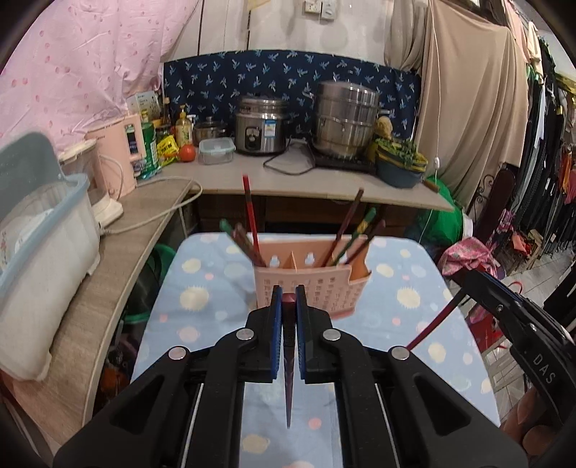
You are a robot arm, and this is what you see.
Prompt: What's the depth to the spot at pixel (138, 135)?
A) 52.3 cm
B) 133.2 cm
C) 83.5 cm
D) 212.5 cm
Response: A)

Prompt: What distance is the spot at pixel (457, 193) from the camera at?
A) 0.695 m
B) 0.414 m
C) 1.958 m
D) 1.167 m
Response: D)

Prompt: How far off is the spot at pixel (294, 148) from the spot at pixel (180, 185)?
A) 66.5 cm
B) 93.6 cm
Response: A)

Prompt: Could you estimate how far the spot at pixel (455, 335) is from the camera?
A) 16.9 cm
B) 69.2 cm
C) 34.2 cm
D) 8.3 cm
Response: C)

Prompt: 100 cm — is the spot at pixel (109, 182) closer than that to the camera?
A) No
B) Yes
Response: B)

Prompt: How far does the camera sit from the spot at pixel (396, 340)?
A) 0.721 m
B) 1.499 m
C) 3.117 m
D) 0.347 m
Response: D)

